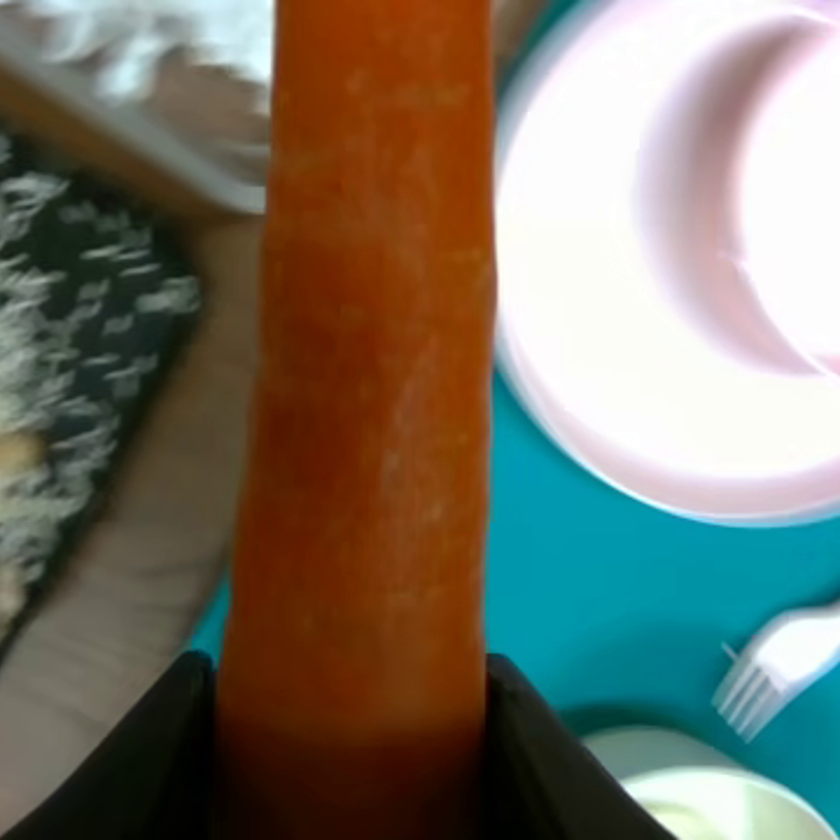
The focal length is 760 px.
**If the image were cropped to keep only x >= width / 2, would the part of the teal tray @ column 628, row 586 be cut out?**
No.

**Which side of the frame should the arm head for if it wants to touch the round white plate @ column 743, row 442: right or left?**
Right.

